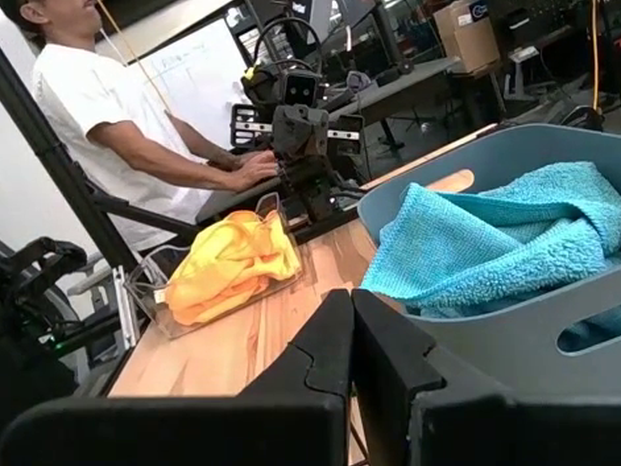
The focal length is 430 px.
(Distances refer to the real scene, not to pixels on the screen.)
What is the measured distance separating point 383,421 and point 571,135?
35.1 centimetres

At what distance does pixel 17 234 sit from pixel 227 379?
7.674ft

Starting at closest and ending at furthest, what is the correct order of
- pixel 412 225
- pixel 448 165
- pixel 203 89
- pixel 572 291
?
pixel 572 291 → pixel 412 225 → pixel 448 165 → pixel 203 89

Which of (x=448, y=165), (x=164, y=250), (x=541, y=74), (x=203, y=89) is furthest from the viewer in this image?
(x=203, y=89)

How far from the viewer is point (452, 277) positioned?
8.68 inches

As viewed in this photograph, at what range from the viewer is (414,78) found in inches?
43.82

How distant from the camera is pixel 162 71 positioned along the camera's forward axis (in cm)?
333.0

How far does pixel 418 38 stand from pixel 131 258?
2568mm

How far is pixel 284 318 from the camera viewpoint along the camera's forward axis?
54.7cm

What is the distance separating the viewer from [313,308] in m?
0.538

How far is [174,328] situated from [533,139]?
0.552m

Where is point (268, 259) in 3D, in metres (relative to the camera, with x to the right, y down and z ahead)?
(-0.061, 0.039, 0.631)

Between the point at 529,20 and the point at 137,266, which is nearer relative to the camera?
the point at 137,266

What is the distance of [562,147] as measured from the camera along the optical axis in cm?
35.8

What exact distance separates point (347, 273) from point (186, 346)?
0.245 m

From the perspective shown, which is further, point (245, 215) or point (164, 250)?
point (164, 250)

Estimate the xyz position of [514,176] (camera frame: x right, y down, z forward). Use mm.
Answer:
(201, -56, 419)

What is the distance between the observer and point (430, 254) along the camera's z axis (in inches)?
9.45

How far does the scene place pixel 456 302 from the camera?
0.726 feet

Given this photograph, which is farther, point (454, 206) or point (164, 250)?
point (164, 250)

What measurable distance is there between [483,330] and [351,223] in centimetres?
56.8

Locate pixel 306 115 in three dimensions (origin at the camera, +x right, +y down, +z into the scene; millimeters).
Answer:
(-5, -153, 561)

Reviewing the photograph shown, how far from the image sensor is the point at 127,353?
2.219 ft
